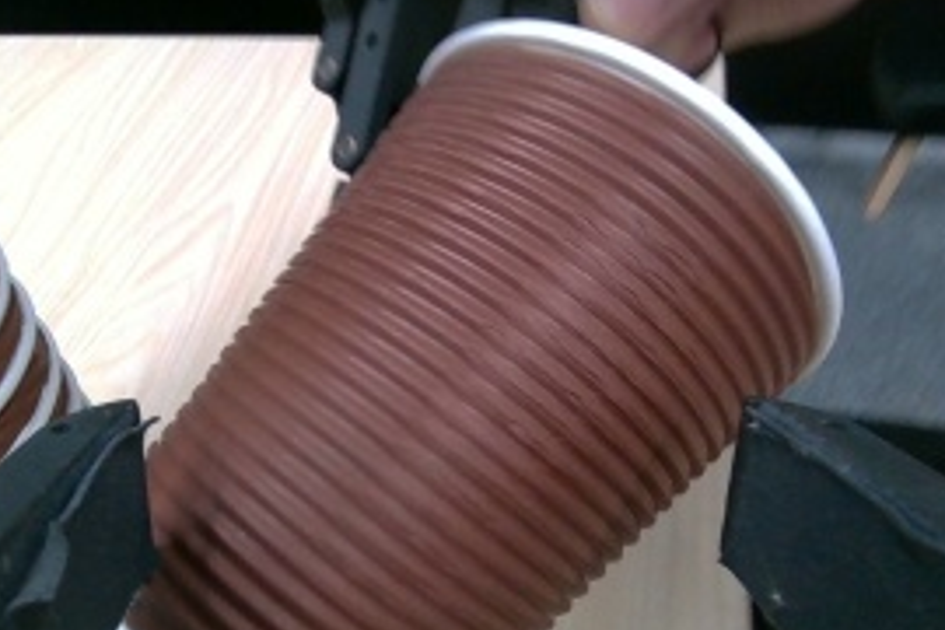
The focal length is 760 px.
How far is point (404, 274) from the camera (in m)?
0.11
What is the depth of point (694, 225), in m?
0.11
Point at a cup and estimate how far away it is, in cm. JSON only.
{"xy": [460, 407], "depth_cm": 10.6}
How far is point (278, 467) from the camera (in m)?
0.11
